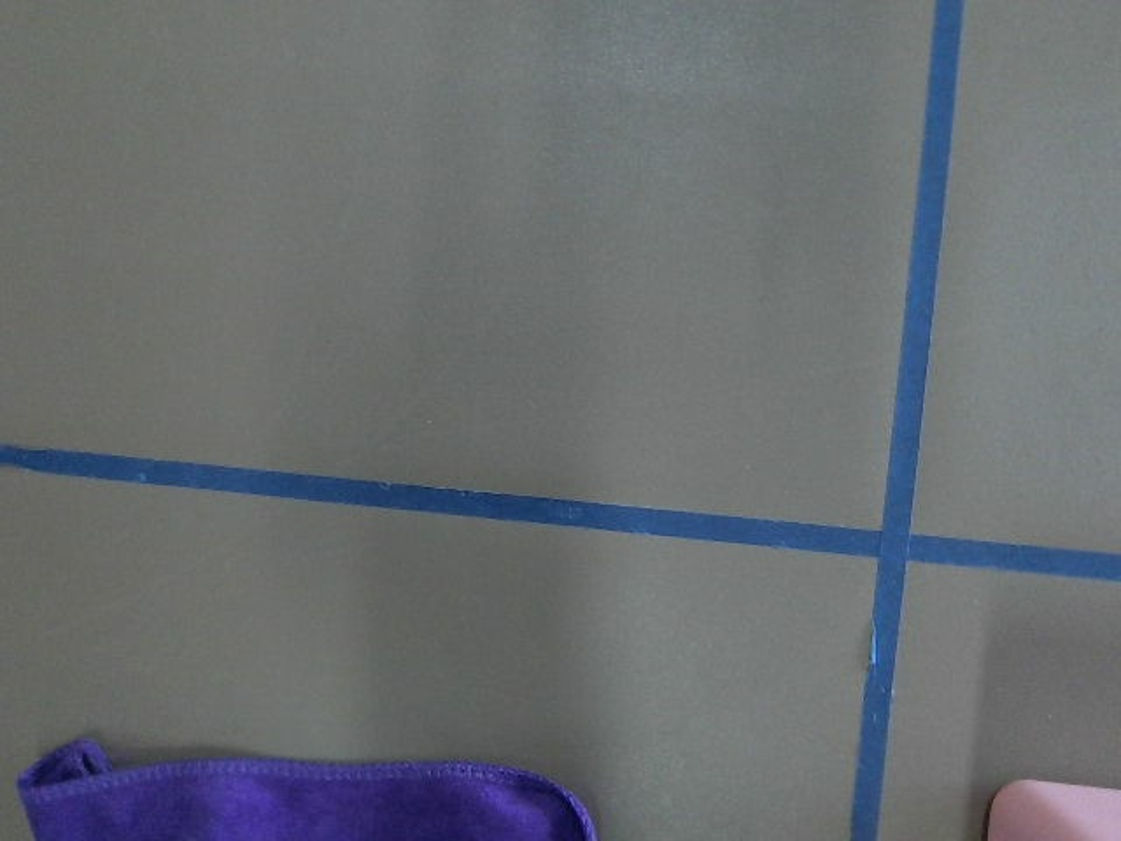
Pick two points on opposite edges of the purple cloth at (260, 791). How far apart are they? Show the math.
Real size ≈ 21.0 cm
Opposite edges: (20, 791), (566, 791)
Size in the image = 566 − 20 = 546 px
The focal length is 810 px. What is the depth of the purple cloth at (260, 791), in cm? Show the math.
Distance from the camera = focal length × real size / size in the image = 810 × 21.0 / 546 = 31.2 cm
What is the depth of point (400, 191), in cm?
31.0
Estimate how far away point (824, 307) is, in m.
0.30
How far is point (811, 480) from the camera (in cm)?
30.1
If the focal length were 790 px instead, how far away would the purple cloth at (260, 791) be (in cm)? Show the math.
Distance from the camera = focal length × real size / size in the image = 790 × 21.0 / 546 = 30.4 cm
